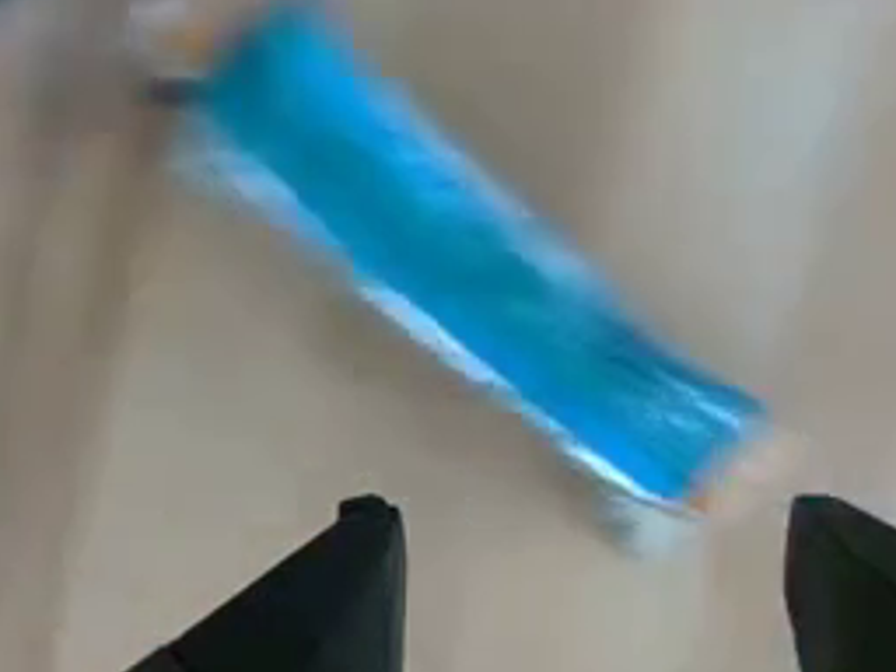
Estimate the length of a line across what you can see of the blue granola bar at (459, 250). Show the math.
True span ≈ 2.7 cm
Endpoints: (395, 320), (509, 197)
Span in the image = √((509 - 395)² + (320 - 197)²) = 168 px
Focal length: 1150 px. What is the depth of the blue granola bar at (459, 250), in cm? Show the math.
Distance from the camera = focal length × true span / span in the image = 1150 × 2.7 / 168 = 18.5 cm
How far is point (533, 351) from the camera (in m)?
0.184
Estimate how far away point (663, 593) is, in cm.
23.4
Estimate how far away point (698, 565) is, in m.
0.235
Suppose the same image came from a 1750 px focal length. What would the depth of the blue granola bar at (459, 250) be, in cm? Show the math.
Distance from the camera = focal length × true span / span in the image = 1750 × 2.7 / 168 = 28.1 cm
